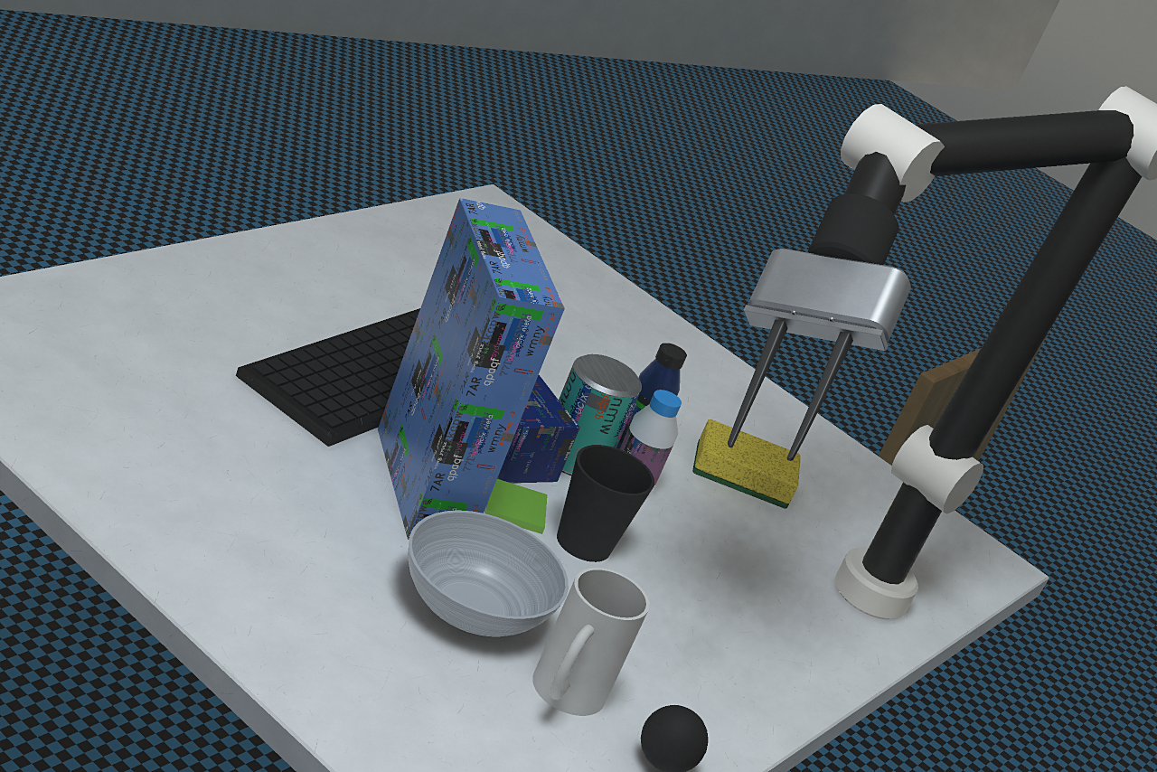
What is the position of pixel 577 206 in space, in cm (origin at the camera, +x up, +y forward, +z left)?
(45.1, 473.0, 0.3)

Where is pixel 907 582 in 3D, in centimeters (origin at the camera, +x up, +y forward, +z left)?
(-20.0, 191.5, -33.4)

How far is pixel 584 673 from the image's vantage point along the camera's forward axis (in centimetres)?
158.7

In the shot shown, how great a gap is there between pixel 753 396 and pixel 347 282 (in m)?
0.71

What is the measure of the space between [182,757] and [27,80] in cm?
212.6

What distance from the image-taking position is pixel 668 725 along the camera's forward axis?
1560 millimetres

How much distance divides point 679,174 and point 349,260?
10.057ft

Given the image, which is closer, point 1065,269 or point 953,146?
point 953,146

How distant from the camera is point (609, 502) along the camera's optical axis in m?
1.76

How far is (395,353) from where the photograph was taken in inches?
78.17

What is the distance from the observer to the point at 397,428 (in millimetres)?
1819

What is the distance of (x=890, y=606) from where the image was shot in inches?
74.62

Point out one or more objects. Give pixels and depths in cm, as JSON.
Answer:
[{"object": "mug", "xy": [590, 641], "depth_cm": 157.1}, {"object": "bowl", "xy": [484, 573], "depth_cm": 172.1}]

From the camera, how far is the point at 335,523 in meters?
1.72

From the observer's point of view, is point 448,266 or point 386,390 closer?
point 448,266

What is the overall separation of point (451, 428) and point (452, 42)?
383.0 centimetres

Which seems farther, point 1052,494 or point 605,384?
point 1052,494

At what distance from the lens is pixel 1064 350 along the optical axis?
16.543ft
